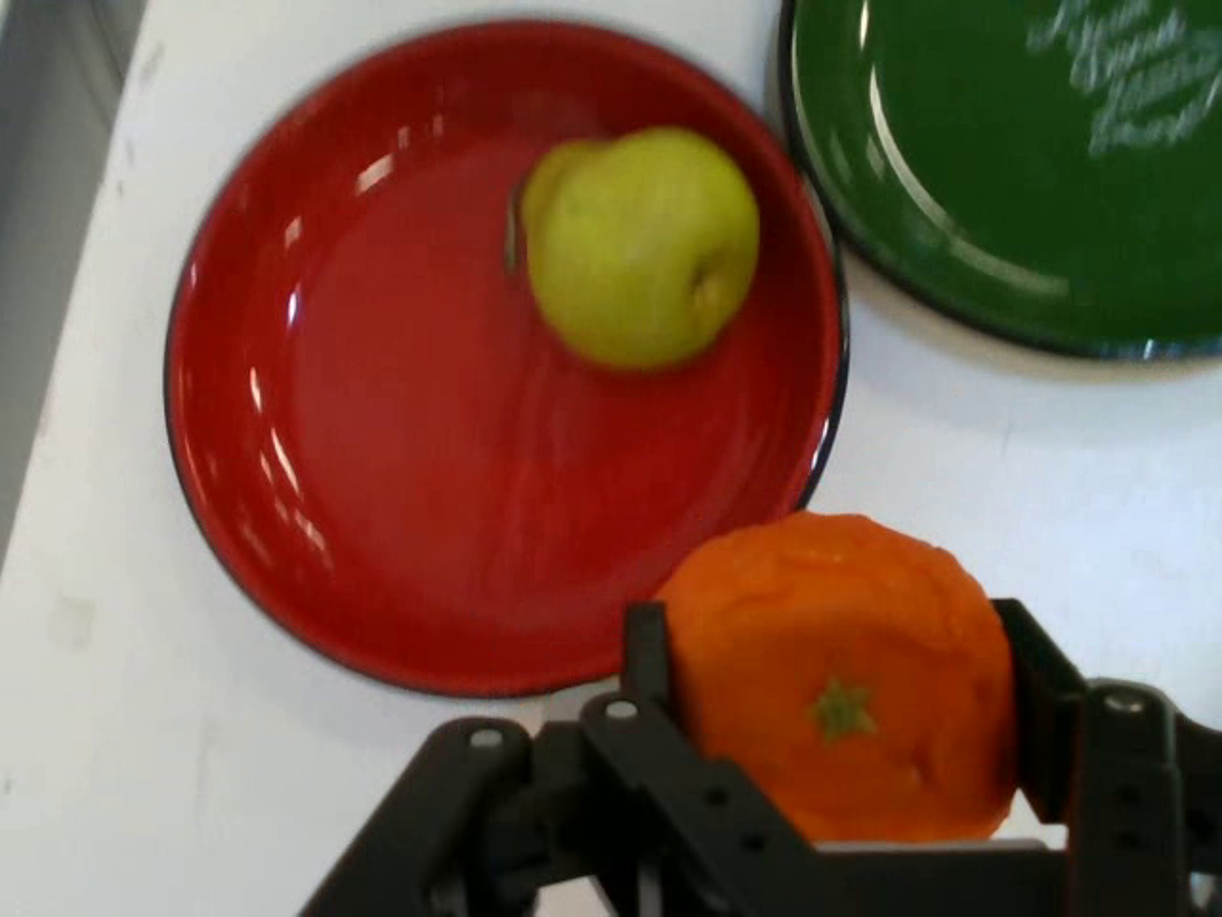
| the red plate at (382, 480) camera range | 43.7 cm |
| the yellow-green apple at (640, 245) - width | 7.8 cm |
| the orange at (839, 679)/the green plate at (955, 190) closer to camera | the orange |
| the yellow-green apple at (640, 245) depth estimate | 36.1 cm |
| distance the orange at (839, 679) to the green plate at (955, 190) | 29.6 cm |
